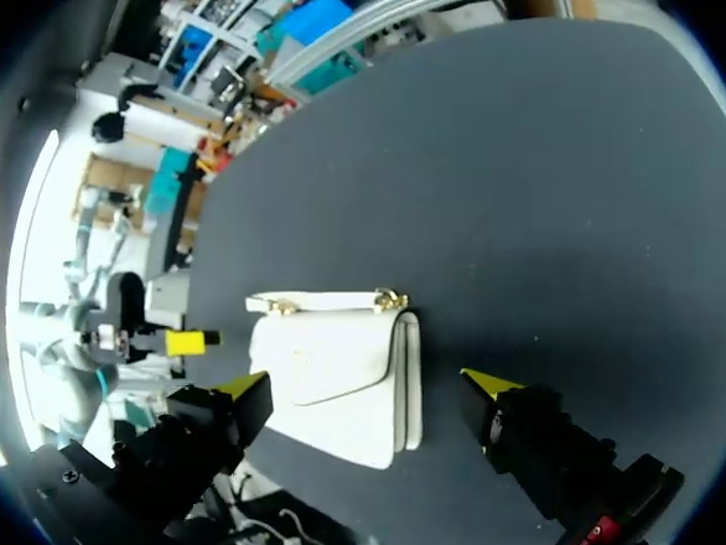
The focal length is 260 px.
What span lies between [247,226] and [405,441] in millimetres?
443

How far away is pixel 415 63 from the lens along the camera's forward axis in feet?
0.933

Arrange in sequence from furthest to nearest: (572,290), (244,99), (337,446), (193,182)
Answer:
(244,99) > (193,182) > (337,446) > (572,290)

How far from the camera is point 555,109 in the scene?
0.555 ft

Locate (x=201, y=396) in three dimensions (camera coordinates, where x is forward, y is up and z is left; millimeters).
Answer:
(67, -41, 53)

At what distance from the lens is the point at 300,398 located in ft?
0.728

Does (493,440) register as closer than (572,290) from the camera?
Yes

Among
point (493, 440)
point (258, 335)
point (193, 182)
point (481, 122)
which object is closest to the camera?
point (493, 440)

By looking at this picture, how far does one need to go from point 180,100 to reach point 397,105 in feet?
11.742

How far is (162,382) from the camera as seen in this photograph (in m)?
1.381

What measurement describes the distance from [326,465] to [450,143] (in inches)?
15.73

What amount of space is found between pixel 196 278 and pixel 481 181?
69.7 cm

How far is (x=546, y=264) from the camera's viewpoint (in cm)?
17.0

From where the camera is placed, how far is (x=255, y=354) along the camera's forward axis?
282 millimetres

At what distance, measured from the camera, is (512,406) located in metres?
0.062

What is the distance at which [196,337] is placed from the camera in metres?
0.243

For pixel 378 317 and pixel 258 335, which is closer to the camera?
pixel 378 317

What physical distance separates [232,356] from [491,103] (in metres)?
0.551

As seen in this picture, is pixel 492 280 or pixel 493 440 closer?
pixel 493 440

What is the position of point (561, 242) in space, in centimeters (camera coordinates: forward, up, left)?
(16.4, 2.5, -15.8)

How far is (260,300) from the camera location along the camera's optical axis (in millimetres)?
315

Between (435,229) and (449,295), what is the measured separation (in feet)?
0.204

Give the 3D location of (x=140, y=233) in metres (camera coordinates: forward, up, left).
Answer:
(2.130, 0.448, 2.483)
